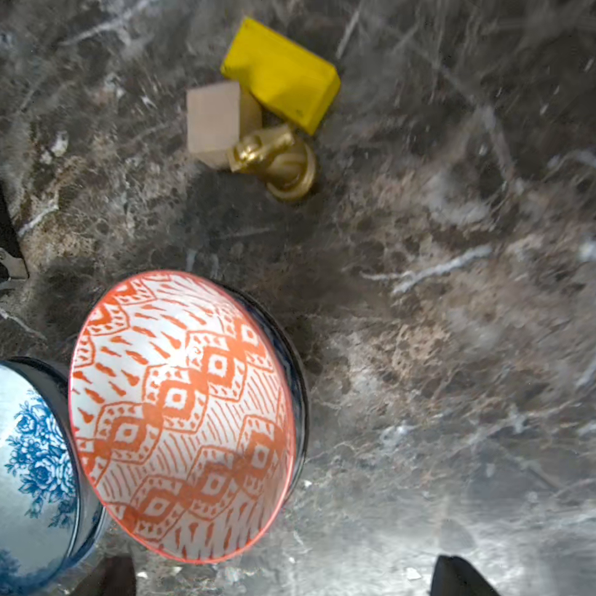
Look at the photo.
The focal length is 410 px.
The remaining forward travel before the fingers are even with the yellow block at (285,75) is 18 cm.
The forward distance from the fingertips along the approach axis to the tan block at (224,114) is 17 cm.
To line the gripper up with the tan block at (224,114), it needs to move 3 cm left.
